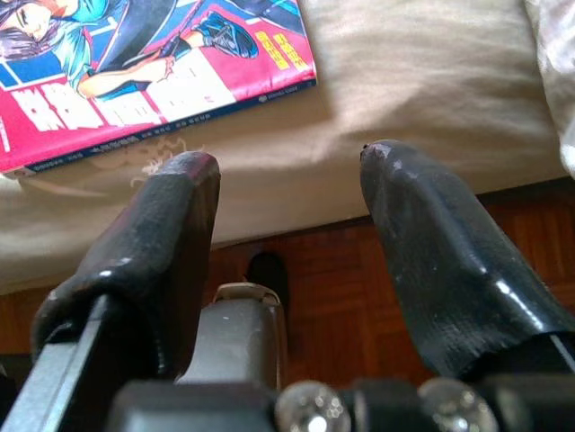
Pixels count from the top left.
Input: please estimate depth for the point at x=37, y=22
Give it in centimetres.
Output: It's 23.4 centimeters away.
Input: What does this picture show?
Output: A gripper's two open black fingers reach towards a beige fabric-covered surface with a colourful illustrated book lying on it, above a reddish-brown wooden floor.
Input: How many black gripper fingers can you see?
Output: There are two black gripper fingers.
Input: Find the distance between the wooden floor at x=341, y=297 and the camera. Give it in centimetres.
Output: About 69.6 centimeters from the camera.
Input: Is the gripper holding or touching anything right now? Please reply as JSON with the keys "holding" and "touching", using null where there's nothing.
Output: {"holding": null, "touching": null}
